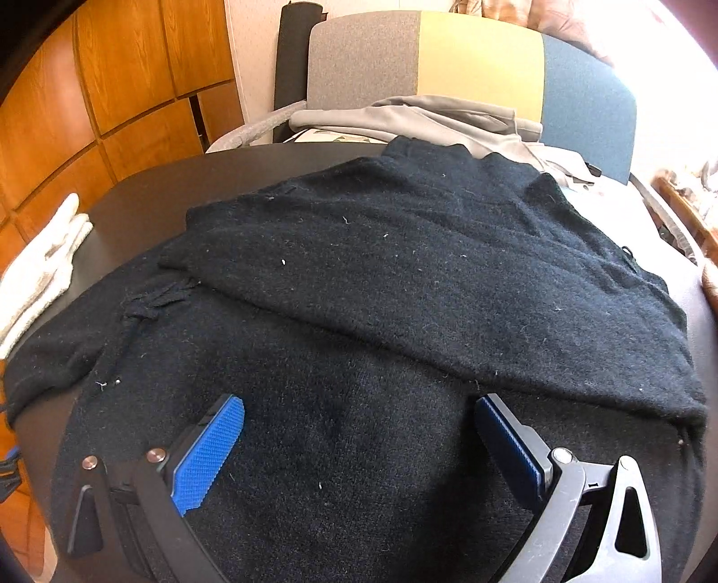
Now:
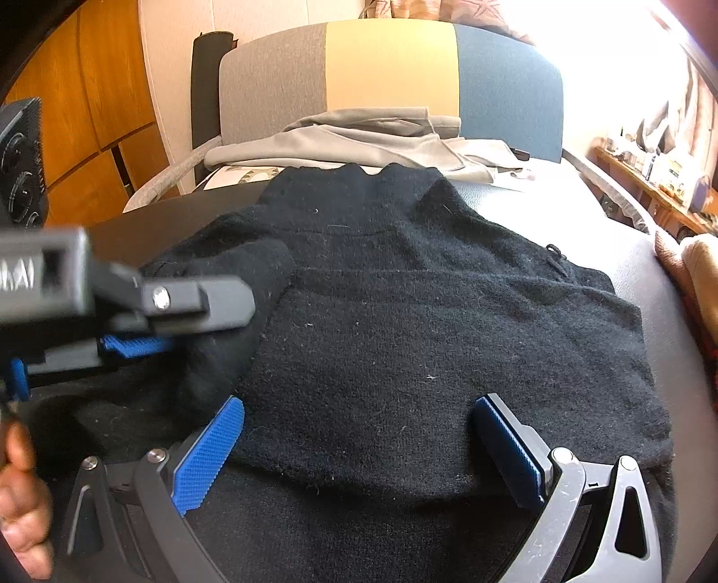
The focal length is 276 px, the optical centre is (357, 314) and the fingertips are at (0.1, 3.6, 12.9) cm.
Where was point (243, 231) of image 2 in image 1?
[384, 175]
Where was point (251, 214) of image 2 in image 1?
[389, 163]
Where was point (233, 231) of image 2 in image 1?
[373, 172]
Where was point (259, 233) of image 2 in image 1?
[397, 180]
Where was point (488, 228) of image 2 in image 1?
[581, 221]
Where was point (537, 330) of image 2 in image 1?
[619, 302]
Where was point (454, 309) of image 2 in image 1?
[566, 270]
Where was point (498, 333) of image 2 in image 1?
[595, 296]
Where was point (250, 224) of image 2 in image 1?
[389, 170]
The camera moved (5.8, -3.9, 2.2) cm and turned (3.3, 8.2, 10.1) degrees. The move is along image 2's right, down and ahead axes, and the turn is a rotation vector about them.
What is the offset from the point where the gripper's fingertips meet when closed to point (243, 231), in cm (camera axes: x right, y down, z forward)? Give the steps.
Same point in image 1: (384, 175)
Lens distortion: too large to triangulate
Depth by eye ≈ 18.9 cm
Right of the camera ≈ -8.6 cm
Down from the camera ≈ -6.3 cm
From the fingertips = (right, down, depth) − fingertips = (-8.6, -6.3, 18.9) − (0.1, 3.6, 12.9) = (-8.7, -9.9, 6.0) cm
Between the fingers? no
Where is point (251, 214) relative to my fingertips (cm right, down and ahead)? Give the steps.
Same point in image 1: (389, 163)
Lens distortion: too large to triangulate
Depth by eye ≈ 20.0 cm
Right of the camera ≈ -8.6 cm
Down from the camera ≈ -8.1 cm
From the fingertips = (right, down, depth) − fingertips = (-8.6, -8.1, 20.0) − (0.1, 3.6, 12.9) = (-8.7, -11.7, 7.1) cm
Between the fingers? no
